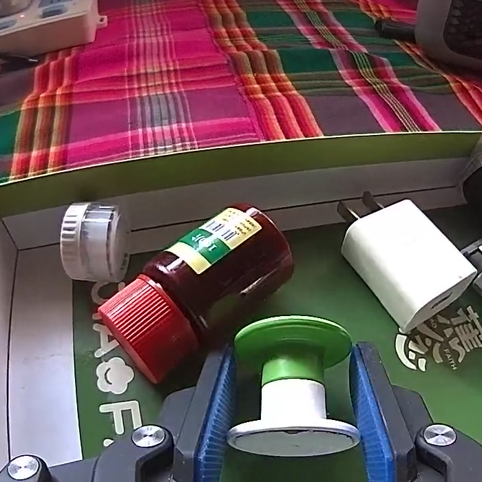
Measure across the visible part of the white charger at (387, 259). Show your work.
Real size ~ 3.3 cm
Opposite edges: (362, 279), (433, 224)
Apparent size = sqrt((433 - 362)**2 + (279 - 224)**2) = 90 px
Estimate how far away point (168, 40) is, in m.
0.26
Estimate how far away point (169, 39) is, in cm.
26.5
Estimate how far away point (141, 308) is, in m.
0.11
